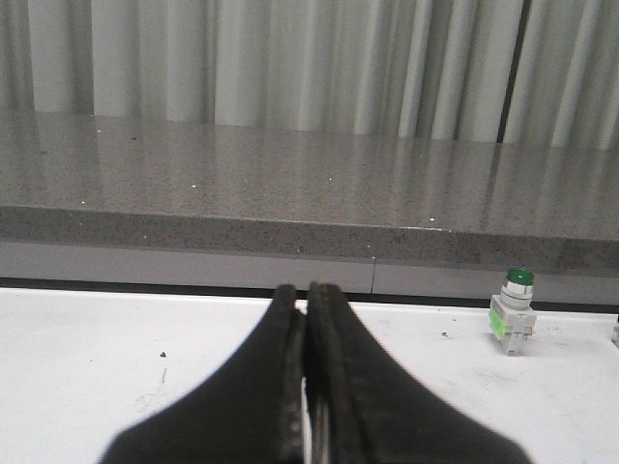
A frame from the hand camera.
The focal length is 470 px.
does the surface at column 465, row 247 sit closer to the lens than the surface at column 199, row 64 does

yes

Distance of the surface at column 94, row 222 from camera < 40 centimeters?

no

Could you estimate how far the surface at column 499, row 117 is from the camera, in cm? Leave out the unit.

112.3

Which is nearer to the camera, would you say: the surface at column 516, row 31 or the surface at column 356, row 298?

surface at column 356, row 298

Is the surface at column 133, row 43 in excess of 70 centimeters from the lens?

yes

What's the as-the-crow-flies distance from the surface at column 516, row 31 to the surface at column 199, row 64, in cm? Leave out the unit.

71.3

